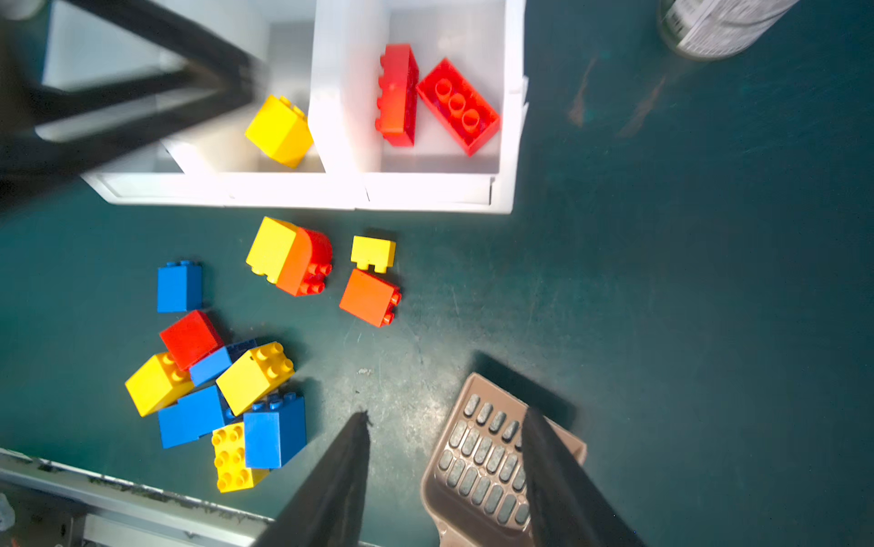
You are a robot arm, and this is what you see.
Would shifting the gripper slightly leftward, as seen by the camera, bring it nearer to the small yellow brick at (373, 253)?
Answer:
yes
To measure how far the small yellow brick at (373, 253) is from the gripper, holding the tape's zero end at the gripper, which way would the tape run as seen from the camera, left or right?
Answer:
left
